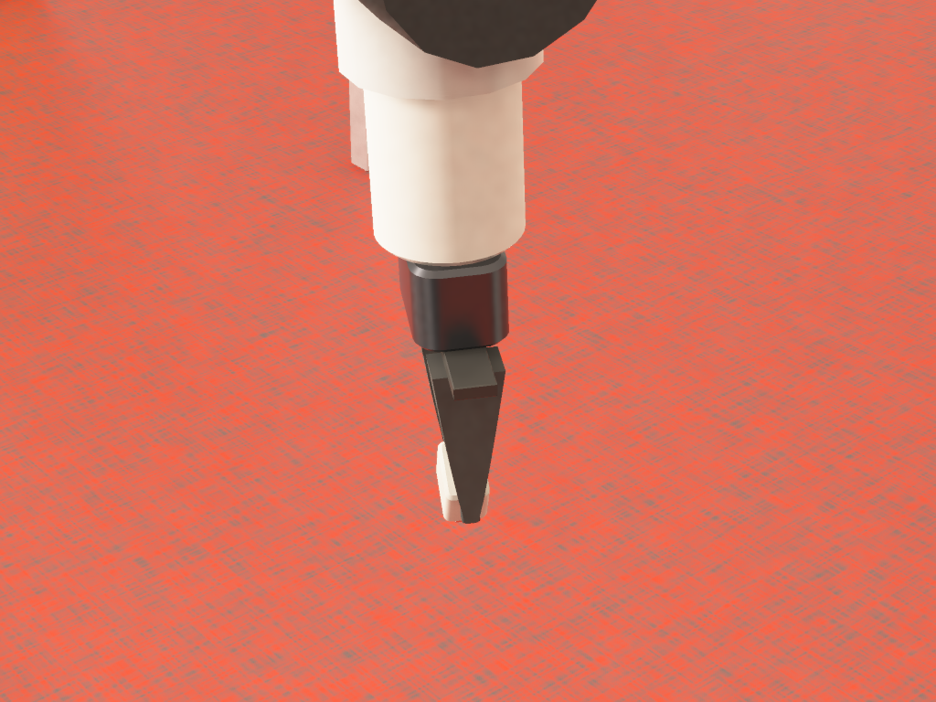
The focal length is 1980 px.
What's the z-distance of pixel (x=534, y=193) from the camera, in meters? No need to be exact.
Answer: 3.2 metres.
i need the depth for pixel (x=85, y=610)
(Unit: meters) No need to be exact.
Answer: 2.3 metres.
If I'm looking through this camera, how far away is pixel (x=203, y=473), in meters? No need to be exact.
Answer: 2.5 metres.
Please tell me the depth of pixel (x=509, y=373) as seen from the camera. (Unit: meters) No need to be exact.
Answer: 2.7 metres.
